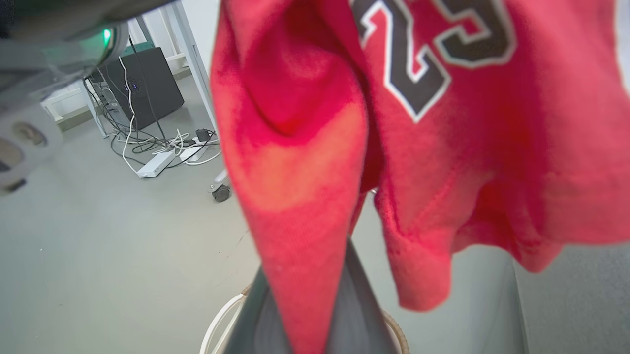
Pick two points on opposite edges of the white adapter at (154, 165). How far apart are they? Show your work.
Actual size ≈ 20.9 cm
Edge pixels: (142, 177), (172, 151)
Size in the image = √((172 - 142)² + (177 - 151)²) = 40 px
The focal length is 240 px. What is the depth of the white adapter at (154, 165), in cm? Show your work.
Distance = focal length × actual size / size in the image = 240 × 20.9 / 40 = 125.4 cm
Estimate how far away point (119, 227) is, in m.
0.882
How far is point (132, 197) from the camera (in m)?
1.028
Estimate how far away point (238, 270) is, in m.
0.662
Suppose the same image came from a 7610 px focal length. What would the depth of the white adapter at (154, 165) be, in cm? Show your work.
Distance = focal length × actual size / size in the image = 7610 × 20.9 / 40 = 3976.2 cm
